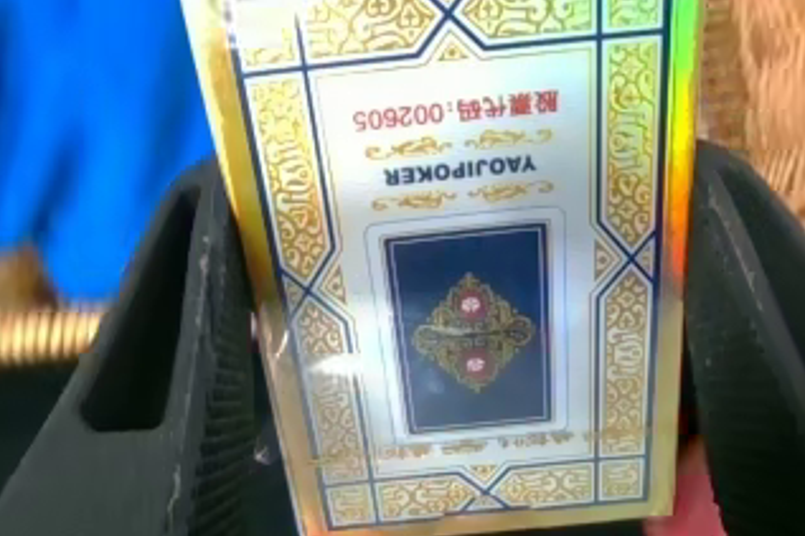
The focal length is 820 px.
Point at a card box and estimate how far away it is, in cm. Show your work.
Location: (455, 227)
Edge pixels: (245, 244), (688, 203)
Size in pixels = sqrt((688 - 245)^2 + (244 - 203)^2) = 445 px
Actual size ≈ 5.5 cm
Distance from the camera = focal length * actual size / size in pixels = 820 * 5.5 / 445 = 10.1 cm
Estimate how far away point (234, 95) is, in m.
0.093
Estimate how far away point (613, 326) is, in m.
0.110
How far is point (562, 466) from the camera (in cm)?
12.0
